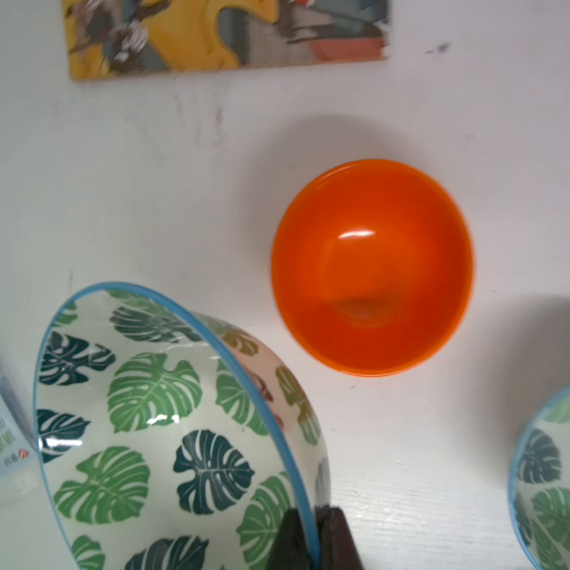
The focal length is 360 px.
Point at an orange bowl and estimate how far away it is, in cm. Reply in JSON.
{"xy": [371, 246], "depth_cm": 24.3}
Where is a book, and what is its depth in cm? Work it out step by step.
Location: (126, 36)
Edges: (66, 39), (388, 39)
Span in pixels = 388 - 66 = 322 px
Actual span ~ 22.9 cm
Depth = focal length * actual span / span in pixels = 360 * 22.9 / 322 = 25.6 cm
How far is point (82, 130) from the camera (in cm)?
26.8
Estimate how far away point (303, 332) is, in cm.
20.7
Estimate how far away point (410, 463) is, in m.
0.258
